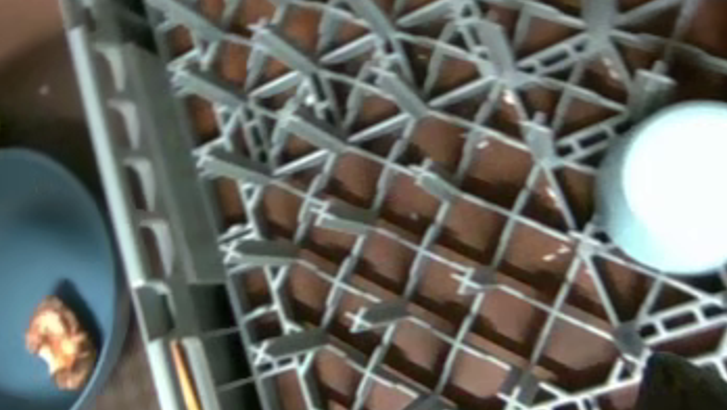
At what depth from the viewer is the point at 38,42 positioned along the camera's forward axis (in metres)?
0.509

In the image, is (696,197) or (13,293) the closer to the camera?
(696,197)

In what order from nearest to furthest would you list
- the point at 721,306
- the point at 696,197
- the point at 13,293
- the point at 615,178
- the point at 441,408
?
the point at 696,197 < the point at 615,178 < the point at 721,306 < the point at 441,408 < the point at 13,293

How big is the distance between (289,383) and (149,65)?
22.5cm

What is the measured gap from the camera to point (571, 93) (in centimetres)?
37.6

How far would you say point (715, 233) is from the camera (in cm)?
27.0

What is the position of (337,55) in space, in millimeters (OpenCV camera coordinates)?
(-17, -94, 420)

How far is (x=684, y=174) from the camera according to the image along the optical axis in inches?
10.71

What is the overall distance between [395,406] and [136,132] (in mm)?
220

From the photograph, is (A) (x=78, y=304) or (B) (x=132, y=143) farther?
(A) (x=78, y=304)

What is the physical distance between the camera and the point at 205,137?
453mm

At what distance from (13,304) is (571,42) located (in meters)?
0.425

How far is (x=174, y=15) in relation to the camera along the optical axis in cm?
44.4

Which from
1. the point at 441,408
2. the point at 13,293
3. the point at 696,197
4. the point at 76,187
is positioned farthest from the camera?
the point at 13,293

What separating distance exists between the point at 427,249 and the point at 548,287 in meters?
0.067

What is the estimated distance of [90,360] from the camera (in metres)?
0.456

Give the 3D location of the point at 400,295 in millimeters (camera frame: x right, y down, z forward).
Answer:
(20, 52, 403)

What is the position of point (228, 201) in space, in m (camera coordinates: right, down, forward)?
(-0.090, -0.002, 0.444)

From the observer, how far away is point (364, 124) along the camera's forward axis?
1.371 feet

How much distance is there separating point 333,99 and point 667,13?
189mm

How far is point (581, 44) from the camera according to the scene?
0.381m

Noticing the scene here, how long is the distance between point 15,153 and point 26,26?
138 millimetres

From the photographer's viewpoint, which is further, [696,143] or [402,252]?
[402,252]
